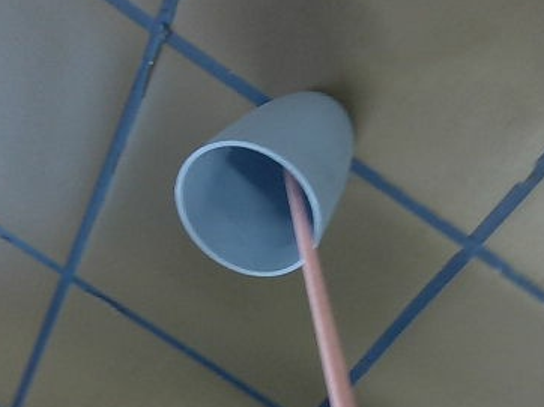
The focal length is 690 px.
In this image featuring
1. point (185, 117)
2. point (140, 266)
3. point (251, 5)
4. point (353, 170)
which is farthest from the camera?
point (140, 266)

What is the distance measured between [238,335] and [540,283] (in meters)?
0.244

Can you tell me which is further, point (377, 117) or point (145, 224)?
point (145, 224)

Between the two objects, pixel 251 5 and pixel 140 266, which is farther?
pixel 140 266

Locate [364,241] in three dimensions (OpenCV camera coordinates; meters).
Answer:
(0.062, 0.025, 0.467)

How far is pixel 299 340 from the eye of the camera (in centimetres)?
53.8

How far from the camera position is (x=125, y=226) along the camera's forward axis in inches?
21.44

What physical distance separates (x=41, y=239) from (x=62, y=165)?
0.272 feet

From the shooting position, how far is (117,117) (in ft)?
1.620

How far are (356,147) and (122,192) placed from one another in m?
0.189

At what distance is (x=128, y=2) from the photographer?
0.445m

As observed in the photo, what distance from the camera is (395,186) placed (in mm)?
438

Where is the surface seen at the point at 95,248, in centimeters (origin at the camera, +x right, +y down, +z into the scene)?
(-13.9, 3.6, 57.0)

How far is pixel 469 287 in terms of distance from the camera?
0.454m

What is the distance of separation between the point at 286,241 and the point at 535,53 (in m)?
0.169

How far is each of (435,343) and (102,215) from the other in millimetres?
268

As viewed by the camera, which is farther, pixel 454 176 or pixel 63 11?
pixel 63 11

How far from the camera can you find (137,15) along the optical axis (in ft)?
1.467

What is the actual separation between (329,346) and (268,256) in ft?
0.300

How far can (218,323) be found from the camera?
561 mm

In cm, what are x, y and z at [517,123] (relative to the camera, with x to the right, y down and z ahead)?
(14.0, -4.6, 38.6)

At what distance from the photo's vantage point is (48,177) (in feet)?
1.796

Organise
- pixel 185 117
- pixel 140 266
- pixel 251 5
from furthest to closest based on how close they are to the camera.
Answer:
pixel 140 266, pixel 185 117, pixel 251 5
